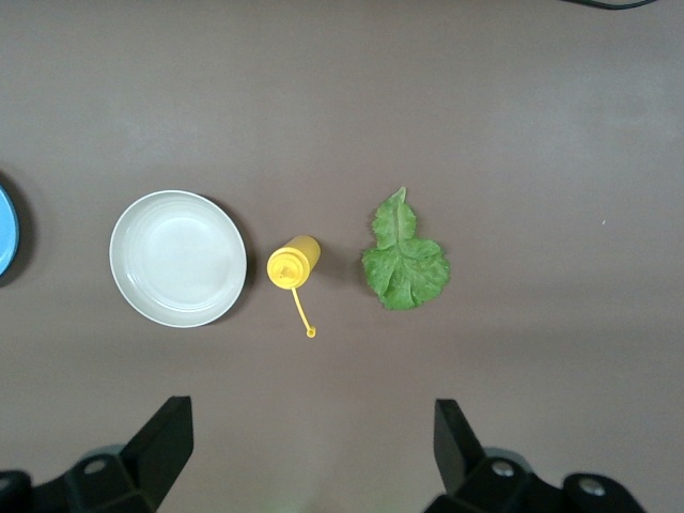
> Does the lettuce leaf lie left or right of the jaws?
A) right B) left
A)
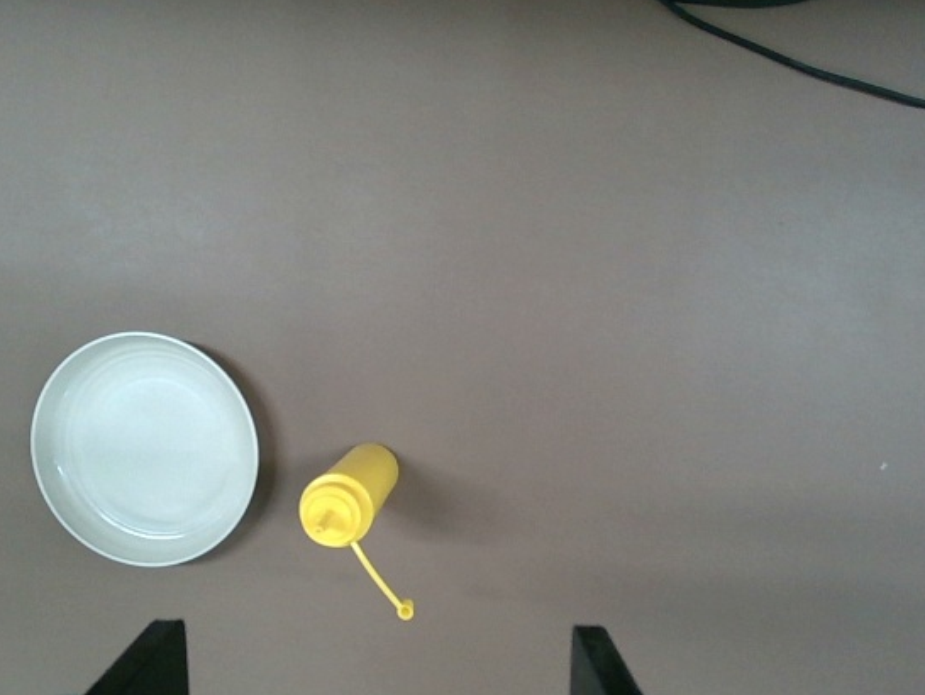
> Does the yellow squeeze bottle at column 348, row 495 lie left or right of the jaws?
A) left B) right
A)
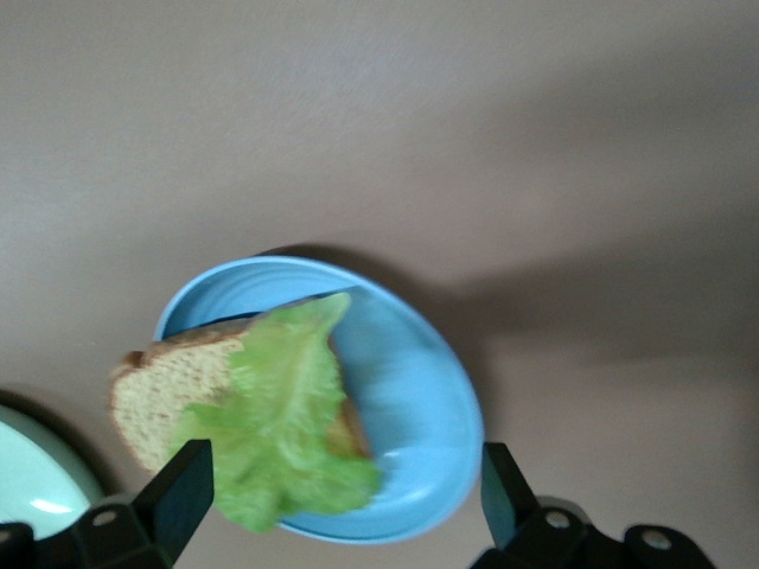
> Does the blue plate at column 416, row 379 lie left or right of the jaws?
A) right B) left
A)
